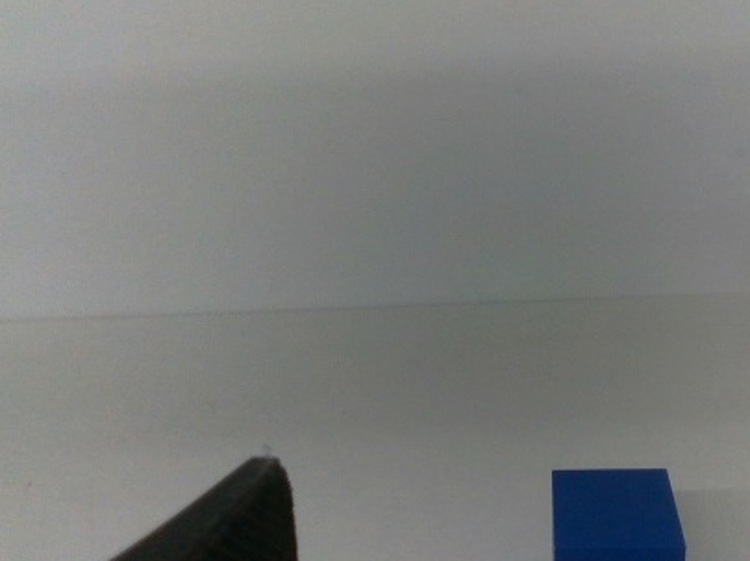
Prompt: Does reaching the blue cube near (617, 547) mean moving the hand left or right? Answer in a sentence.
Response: Measured against the claw, the blue cube near (617, 547) lies right.

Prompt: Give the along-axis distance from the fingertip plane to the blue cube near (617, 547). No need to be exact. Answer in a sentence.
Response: Only counting the approach direction, the blue cube near (617, 547) is forward of the fingertip plane by 16cm.

